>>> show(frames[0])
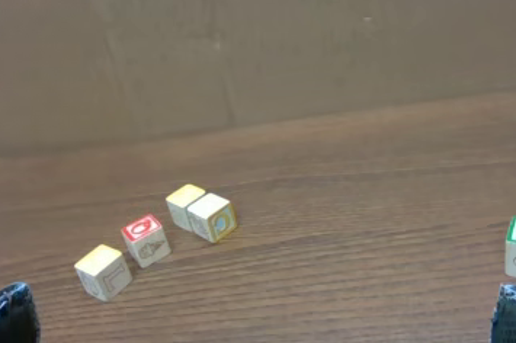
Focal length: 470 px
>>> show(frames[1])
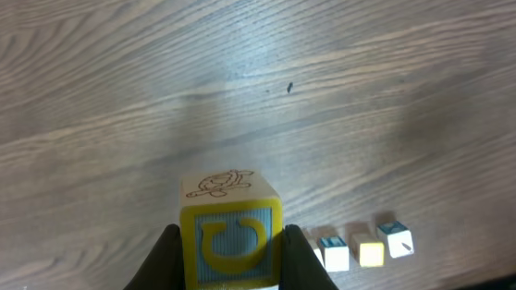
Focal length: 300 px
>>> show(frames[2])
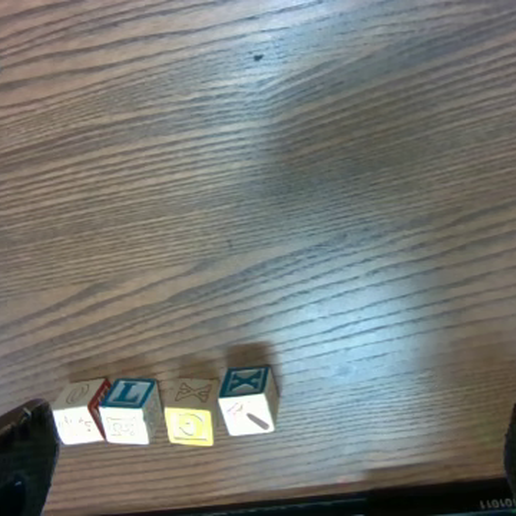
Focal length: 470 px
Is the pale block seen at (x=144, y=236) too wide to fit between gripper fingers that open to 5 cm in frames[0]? No
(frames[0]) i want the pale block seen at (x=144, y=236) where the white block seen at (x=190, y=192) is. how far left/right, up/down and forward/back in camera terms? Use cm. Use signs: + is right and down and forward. +3.2, -3.2, +4.9
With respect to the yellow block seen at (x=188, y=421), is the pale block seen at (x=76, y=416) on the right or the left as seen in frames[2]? left
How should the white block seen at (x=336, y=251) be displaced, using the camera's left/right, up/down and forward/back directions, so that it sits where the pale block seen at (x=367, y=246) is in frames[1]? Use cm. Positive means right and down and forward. +4.0, -0.5, +0.0
